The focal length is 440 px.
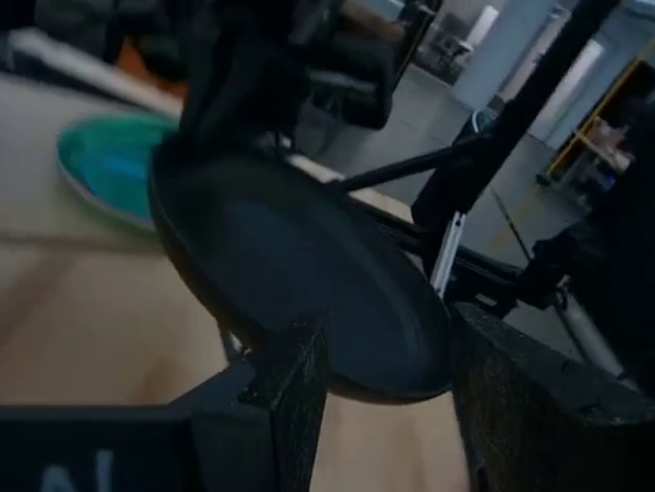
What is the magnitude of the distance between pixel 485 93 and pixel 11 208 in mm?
5523

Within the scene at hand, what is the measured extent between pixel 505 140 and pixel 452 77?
4904 mm

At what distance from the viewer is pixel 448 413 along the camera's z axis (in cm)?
51.4

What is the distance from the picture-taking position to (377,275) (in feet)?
0.90

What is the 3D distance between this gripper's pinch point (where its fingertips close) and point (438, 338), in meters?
0.15

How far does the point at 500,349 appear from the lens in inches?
3.01

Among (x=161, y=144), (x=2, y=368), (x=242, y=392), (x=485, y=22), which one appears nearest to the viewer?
(x=242, y=392)

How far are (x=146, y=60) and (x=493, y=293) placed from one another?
0.71 m

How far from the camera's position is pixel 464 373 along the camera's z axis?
0.09 m

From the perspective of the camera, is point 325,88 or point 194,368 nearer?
point 325,88

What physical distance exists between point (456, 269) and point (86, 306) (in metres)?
0.59

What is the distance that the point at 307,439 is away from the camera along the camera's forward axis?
8.2 centimetres

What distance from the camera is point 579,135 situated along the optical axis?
467.1 cm

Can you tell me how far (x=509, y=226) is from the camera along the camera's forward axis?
3.67m

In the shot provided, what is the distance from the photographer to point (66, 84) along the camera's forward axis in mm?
679

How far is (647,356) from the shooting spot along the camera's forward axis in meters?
2.57

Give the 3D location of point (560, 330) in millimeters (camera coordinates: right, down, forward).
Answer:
(1623, 585, 2959)

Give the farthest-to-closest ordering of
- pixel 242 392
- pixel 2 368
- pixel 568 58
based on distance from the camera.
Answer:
1. pixel 568 58
2. pixel 2 368
3. pixel 242 392

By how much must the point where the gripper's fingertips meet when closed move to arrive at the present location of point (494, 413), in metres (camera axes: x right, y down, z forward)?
(0.013, 0.011, -0.029)

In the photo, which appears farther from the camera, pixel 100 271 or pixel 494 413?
pixel 100 271

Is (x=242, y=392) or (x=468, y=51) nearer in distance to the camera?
(x=242, y=392)

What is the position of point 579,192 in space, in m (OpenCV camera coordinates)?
(2.810, -0.602, 4.734)

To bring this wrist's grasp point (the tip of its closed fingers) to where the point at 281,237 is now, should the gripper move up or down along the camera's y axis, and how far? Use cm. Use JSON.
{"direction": "up", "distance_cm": 2.5}

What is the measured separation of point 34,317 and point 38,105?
17.7 centimetres

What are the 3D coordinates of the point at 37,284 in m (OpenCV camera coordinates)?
(-0.263, 0.036, 0.417)

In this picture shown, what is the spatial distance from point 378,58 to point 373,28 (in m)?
2.51

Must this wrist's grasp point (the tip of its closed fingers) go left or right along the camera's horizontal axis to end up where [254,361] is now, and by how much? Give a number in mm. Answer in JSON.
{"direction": "left", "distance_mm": 30}
